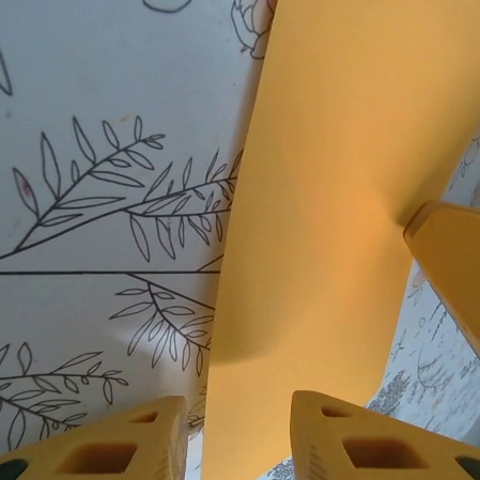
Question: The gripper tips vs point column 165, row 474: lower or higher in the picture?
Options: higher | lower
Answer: higher

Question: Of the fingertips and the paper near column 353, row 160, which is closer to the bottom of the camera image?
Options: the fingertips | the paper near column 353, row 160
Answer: the fingertips

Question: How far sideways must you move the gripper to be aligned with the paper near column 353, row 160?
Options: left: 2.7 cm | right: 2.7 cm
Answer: right: 2.7 cm

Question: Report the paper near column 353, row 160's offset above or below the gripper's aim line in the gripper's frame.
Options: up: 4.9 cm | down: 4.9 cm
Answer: up: 4.9 cm

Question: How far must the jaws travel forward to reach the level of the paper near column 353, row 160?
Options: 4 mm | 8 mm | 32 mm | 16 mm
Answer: 32 mm

